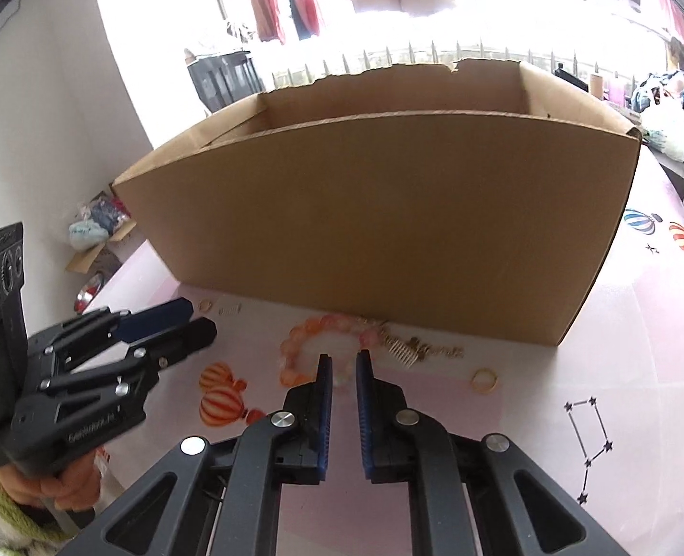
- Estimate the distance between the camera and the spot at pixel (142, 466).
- Approximately 12.2cm.
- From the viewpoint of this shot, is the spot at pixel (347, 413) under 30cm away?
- Yes.
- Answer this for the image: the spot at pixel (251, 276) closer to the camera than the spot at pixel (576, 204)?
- No.
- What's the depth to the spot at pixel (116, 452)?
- Approximately 13.1cm.
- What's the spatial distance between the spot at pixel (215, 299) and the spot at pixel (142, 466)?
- Approximately 13.9cm.
